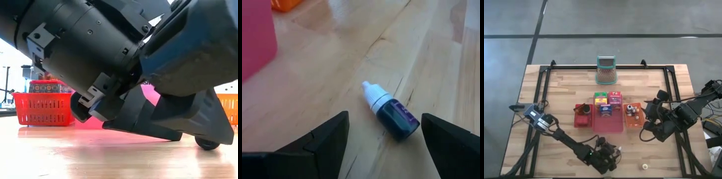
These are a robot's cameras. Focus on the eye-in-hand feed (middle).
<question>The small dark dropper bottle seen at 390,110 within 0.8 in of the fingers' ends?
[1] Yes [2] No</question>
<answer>[1] Yes</answer>
